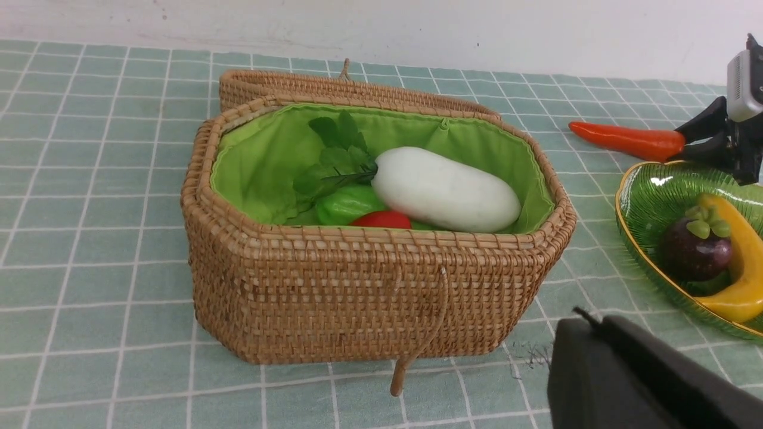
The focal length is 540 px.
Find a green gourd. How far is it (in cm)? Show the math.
Pixel: (346, 204)
Endpoints: (317, 216), (375, 194)
Size in the image = √((375 - 317)² + (216 - 194)²) = 62 px
Actual size ≈ 4.9 cm
Distance from the camera = focal length × actual size / size in the image = 540 × 4.9 / 62 = 42.7 cm
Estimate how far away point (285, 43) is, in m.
0.719
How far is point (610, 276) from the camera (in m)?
0.542
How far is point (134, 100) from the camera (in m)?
0.598
